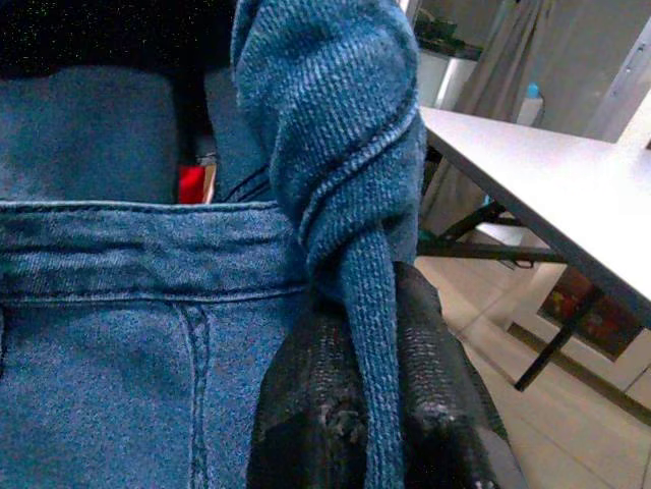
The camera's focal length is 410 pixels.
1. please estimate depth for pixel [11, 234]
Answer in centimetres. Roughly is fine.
~10 cm
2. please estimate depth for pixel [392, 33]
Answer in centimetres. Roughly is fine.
~7 cm
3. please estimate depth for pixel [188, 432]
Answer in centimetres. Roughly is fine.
~10 cm
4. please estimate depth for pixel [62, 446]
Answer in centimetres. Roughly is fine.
~10 cm
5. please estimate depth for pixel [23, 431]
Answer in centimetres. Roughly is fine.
~10 cm
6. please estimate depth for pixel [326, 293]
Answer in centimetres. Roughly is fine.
~7 cm
